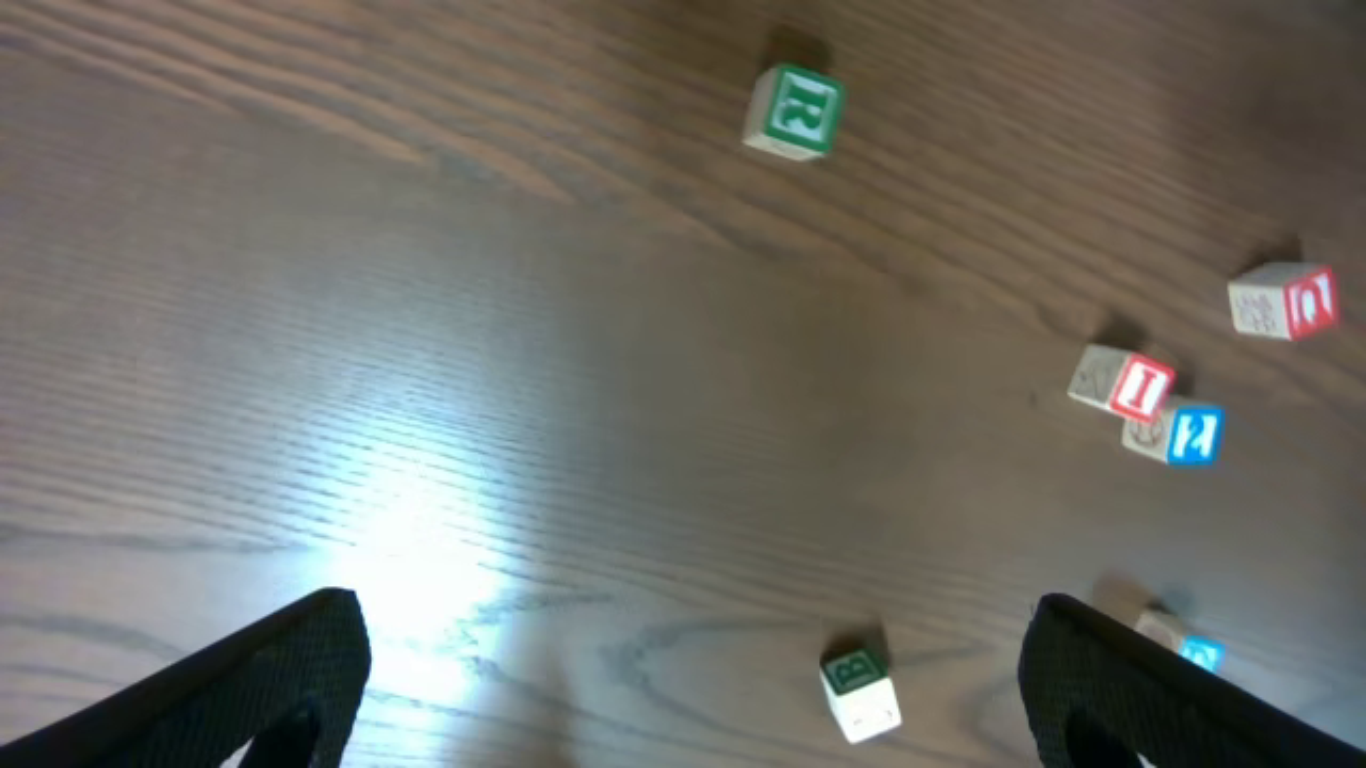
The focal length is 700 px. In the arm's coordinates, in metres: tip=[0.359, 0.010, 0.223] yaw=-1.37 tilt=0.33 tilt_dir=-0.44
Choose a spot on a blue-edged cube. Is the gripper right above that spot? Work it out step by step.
Blue-edged cube: pixel (1179, 438)
Spot straight below the gripper: (583, 362)
Offset right in the image ≈ 0.300 m
Offset up in the image ≈ -0.041 m
Image right, in the arm's axes = (cos(yaw), sin(yaw)) = (cos(-1.37), sin(-1.37)) = (0.199, -0.980)
Image up, in the arm's axes = (-sin(yaw), cos(yaw)) = (0.980, 0.199)
Move = offset right × image right + offset up × image up = 0.300 × (0.199, -0.980) + (-0.041) × (0.980, 0.199) = (0.020, -0.302) m
Target = tip + move = (0.359, 0.010) + (0.020, -0.302) = (0.379, -0.292) m
Length of the move = √(0.020² + (-0.302)²) = 0.303 m
Lined up (within 0.02 m)? 0.303 ≥ 0.02, so no
